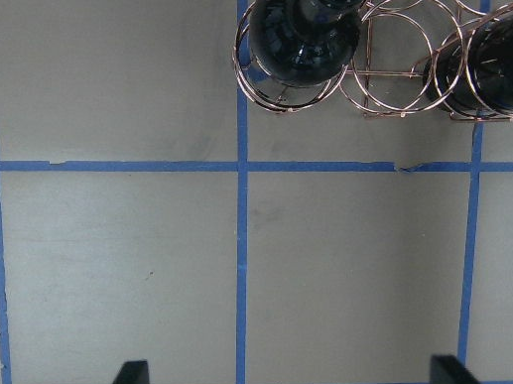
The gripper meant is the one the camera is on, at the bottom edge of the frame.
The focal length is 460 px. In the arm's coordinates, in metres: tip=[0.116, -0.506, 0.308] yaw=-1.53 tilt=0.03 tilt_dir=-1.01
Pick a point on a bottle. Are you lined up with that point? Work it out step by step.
Bottle: at (304, 22)
Where the gripper would land: (256, 232)
Error right in the image ≈ 0.021 m
Error up in the image ≈ 0.147 m
Image right, in the arm's axes = (cos(yaw), sin(yaw)) = (cos(-1.53), sin(-1.53)) = (0.041, -0.999)
Image up, in the arm's axes = (-sin(yaw), cos(yaw)) = (0.999, 0.041)
Move = error right × image right + error up × image up = 0.021 × (0.041, -0.999) + 0.147 × (0.999, 0.041) = (0.148, -0.015) m
New position = tip + move = (0.116, -0.506) + (0.148, -0.015) = (0.264, -0.521) m
Distance to move = √(0.148² + (-0.015)²) = 0.149 m
Lined up (within 0.02 m)? 0.149 ≥ 0.02, so no
